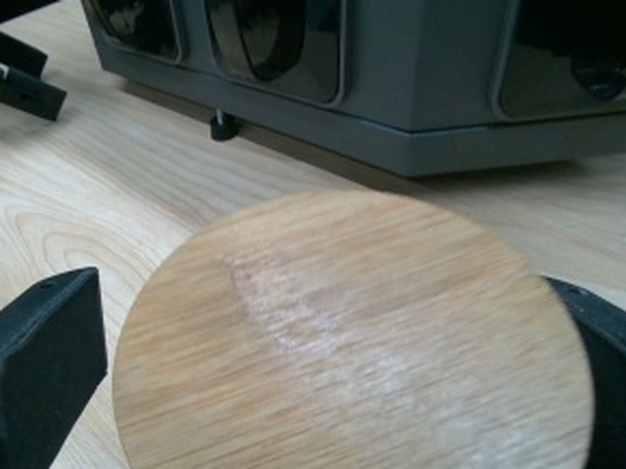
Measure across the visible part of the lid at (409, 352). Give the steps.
Real size ≈ 6.1 cm
Endpoints: (117, 352), (584, 352)
Size in pixels = 584 - 117 = 467 px
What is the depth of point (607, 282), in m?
0.17
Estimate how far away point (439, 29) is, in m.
0.16
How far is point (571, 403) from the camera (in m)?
0.05
